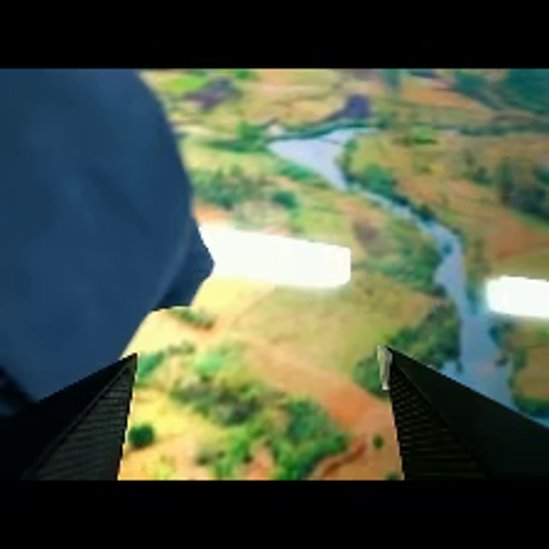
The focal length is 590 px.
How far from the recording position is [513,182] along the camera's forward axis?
0.485 metres

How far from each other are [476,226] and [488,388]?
12.8 centimetres

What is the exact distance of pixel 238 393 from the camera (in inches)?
14.83

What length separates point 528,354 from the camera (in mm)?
480

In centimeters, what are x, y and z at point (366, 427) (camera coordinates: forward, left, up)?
(40.1, -7.5, -9.8)

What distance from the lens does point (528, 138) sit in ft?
1.619

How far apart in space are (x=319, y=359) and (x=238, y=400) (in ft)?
0.211

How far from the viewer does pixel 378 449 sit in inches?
15.86

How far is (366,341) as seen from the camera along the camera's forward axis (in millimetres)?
416

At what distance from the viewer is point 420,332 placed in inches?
17.14

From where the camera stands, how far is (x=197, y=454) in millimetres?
359

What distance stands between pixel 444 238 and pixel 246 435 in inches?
8.62

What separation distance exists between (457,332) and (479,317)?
0.026 meters

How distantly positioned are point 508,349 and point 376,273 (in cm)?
13.1

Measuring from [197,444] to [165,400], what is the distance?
1.31 inches

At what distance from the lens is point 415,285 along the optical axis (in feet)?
1.450

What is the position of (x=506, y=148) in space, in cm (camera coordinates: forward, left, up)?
(48.7, -20.7, 11.2)

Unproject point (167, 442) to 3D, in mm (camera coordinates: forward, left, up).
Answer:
(355, 53, -96)
